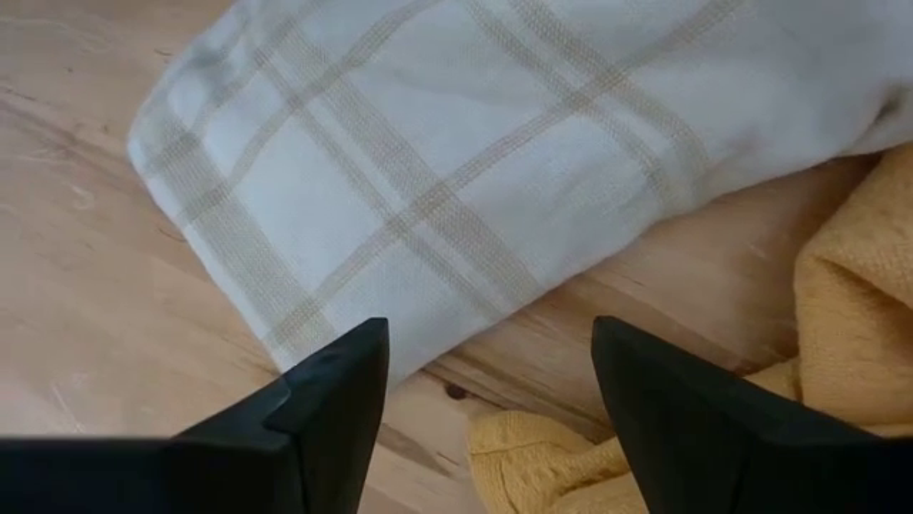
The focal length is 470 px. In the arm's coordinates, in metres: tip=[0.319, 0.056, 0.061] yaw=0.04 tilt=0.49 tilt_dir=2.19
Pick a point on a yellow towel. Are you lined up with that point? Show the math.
Yellow towel: at (549, 473)
Where the gripper would land: (532, 312)
Offset right in the image: about 0.008 m
Offset up in the image: about -0.050 m
Image right, in the arm's axes = (cos(yaw), sin(yaw)) = (cos(0.04), sin(0.04)) = (0.999, 0.040)
Image up, in the arm's axes = (-sin(yaw), cos(yaw)) = (-0.040, 0.999)
Move = offset right * image right + offset up * image up = 0.008 * (0.999, 0.040) + (-0.050) * (-0.040, 0.999) = (0.010, -0.050) m
Target = tip + move = (0.319, 0.056) + (0.010, -0.050) = (0.329, 0.006) m
Length of the move = sqrt(0.010^2 + (-0.050)^2) = 0.051 m
Lined up (within 0.02 m)? 0.051 >= 0.02, so no
